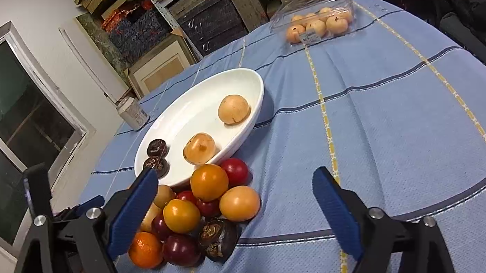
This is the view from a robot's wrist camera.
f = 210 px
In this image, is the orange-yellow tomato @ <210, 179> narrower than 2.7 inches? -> Yes.
